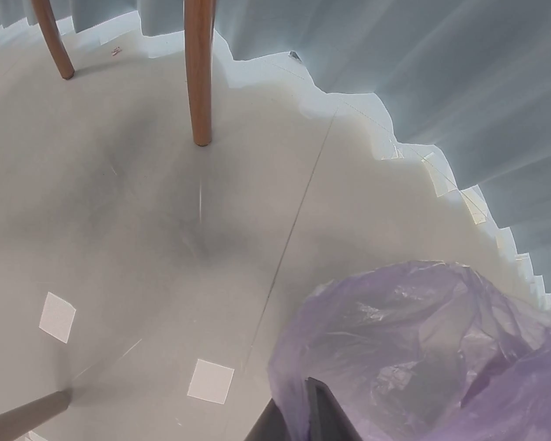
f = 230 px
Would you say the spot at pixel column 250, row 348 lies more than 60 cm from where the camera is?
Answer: No.
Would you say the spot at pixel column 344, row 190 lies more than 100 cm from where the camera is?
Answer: No.
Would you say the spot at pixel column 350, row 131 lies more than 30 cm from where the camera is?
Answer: Yes.
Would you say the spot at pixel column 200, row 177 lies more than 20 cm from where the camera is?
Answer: Yes.
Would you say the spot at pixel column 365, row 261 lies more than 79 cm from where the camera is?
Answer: No.
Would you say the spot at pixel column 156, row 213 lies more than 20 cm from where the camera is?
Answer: Yes.
